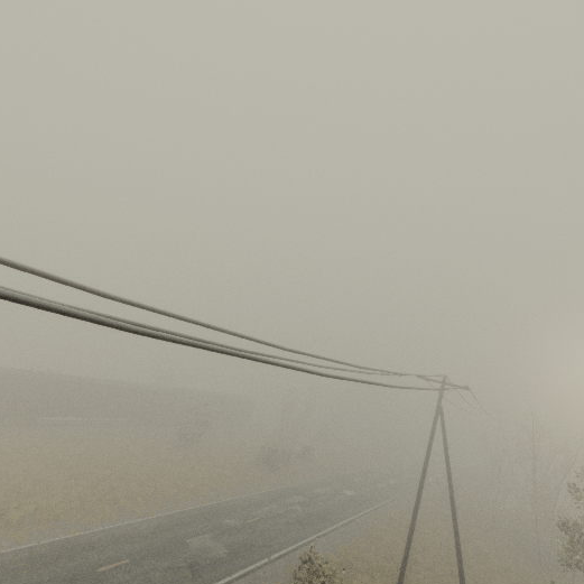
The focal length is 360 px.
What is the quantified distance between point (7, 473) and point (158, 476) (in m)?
9.85

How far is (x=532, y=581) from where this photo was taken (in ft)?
77.2

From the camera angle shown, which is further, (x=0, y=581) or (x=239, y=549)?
(x=239, y=549)

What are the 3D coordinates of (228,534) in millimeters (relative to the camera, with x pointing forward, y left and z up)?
(21027, 3890, -14925)

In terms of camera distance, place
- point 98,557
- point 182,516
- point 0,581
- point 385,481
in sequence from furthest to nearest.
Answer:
point 385,481, point 182,516, point 98,557, point 0,581

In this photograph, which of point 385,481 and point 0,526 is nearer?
point 0,526

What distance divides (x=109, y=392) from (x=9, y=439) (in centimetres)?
1007

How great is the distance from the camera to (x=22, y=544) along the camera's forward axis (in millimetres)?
16442

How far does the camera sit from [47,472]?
24507mm

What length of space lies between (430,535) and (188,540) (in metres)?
21.0

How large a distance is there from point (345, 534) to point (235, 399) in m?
33.8

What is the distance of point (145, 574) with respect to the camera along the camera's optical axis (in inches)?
615

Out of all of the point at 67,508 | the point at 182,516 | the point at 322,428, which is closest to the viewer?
the point at 67,508

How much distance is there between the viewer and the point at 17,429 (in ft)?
106

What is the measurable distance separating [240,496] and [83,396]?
66.7 ft

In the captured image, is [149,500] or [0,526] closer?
[0,526]
